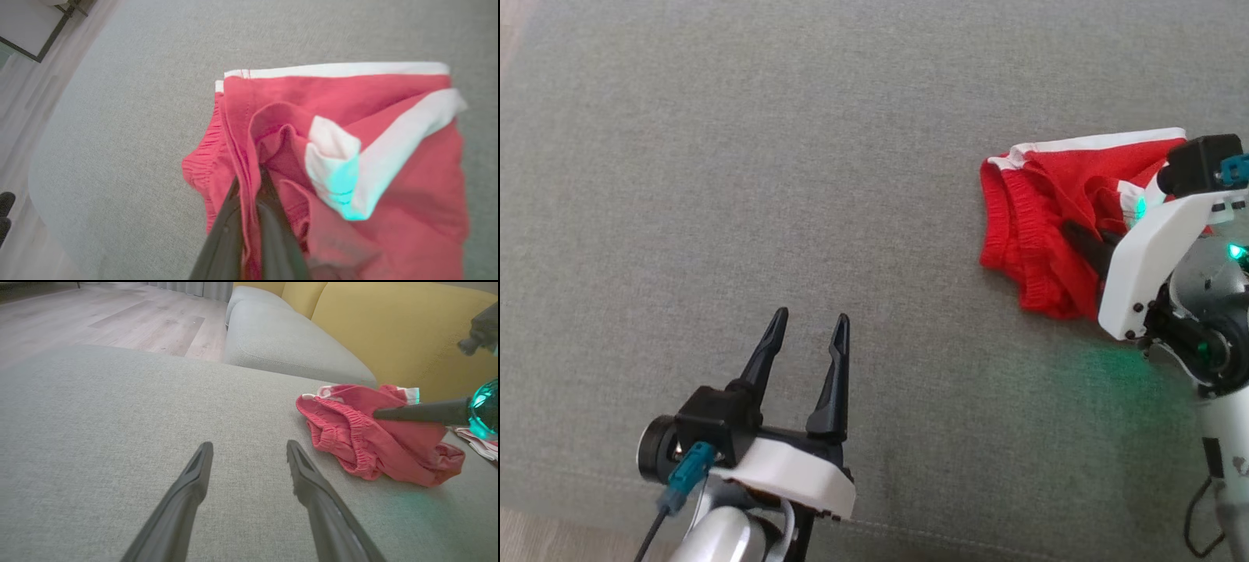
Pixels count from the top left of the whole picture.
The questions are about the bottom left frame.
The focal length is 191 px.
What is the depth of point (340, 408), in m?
0.23
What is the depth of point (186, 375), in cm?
32.1
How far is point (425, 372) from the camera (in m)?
0.60
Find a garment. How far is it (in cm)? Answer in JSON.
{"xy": [369, 437], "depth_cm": 21.1}
